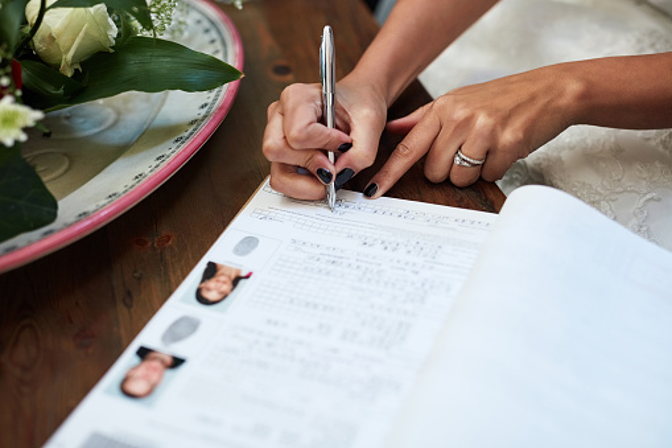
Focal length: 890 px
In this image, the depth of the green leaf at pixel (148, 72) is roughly 62.7 centimeters.
